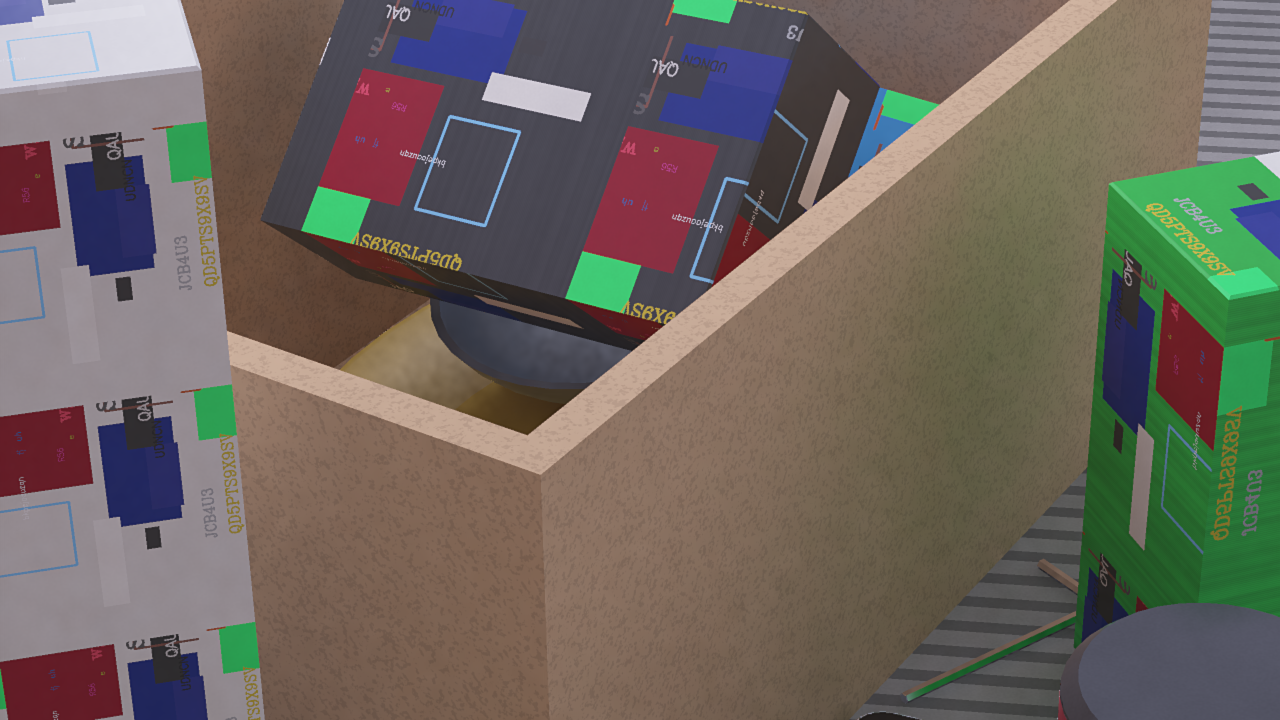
From this vantage point, how far off is the point at x=1279, y=424? Answer in a sentence. Answer: The point at x=1279, y=424 has a depth from the camera of 80.3 centimetres.
From this vantage point, how far off is the box @ x=566, y=151? Answer in a sentence. Answer: The box @ x=566, y=151 has a depth from the camera of 87.5 centimetres.
From this vantage point, how far off is the hex key @ x=1002, y=649? Answer in a sentence. Answer: The hex key @ x=1002, y=649 has a depth from the camera of 90.9 centimetres.
From this vantage point, how far off is the point at x=817, y=324? Answer in a sentence. Answer: The point at x=817, y=324 has a depth from the camera of 79.3 centimetres.
From this vantage point, how far off is the point at x=430, y=287? Answer in a sentence. Answer: The point at x=430, y=287 has a depth from the camera of 92.9 centimetres.
From this vantage point, how far off is the point at x=765, y=0? Answer in a sentence. Answer: The point at x=765, y=0 has a depth from the camera of 106.1 centimetres.
